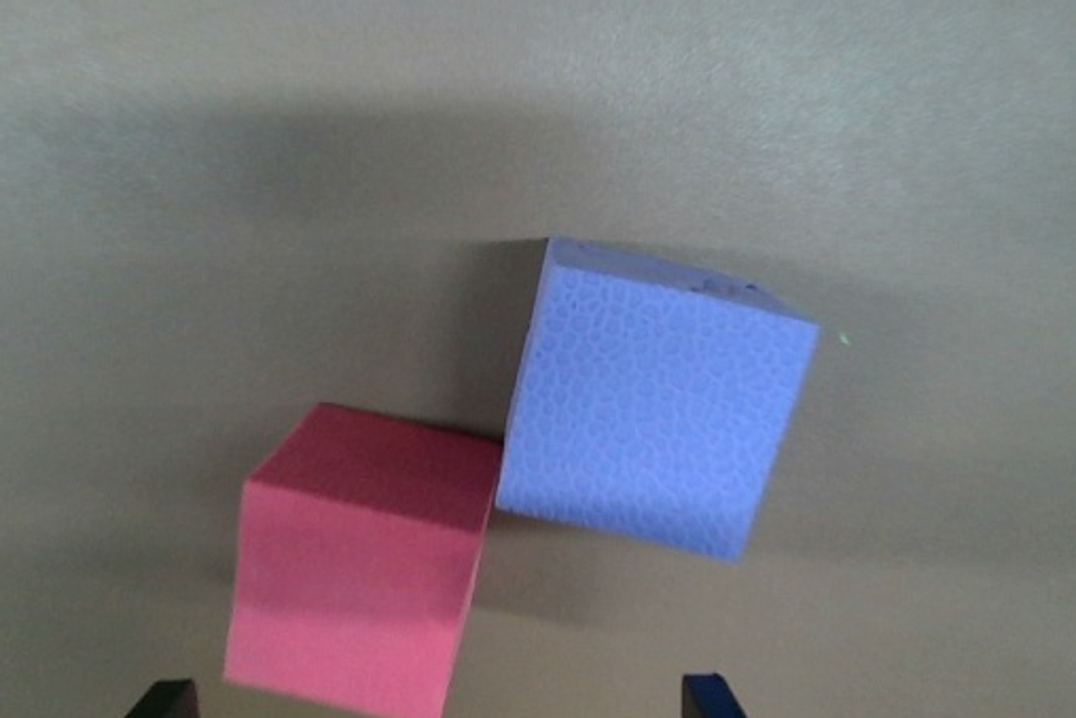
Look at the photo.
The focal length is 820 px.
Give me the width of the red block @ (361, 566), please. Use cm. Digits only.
6.0
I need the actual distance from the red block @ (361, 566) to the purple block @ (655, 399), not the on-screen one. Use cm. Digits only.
8.2
